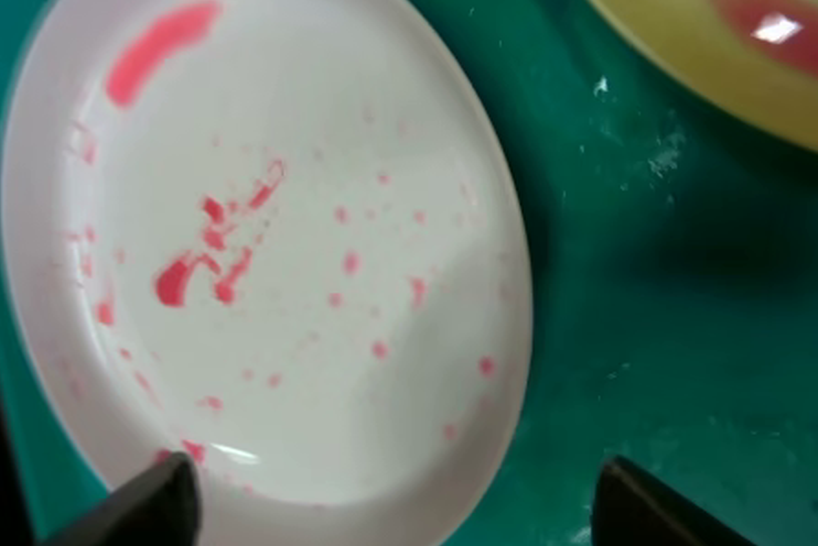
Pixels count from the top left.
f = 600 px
What lateral offset do the fingertips have to make up to be aligned with the white plate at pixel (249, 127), in centimeters?
left 4 cm
How far is the white plate beyond where the jaws currently end, along the gripper axis, in centimeters?
10 cm
Looking through the gripper camera, what's the vertical distance between the gripper's aim line and the white plate, in centimeters?
up 4 cm
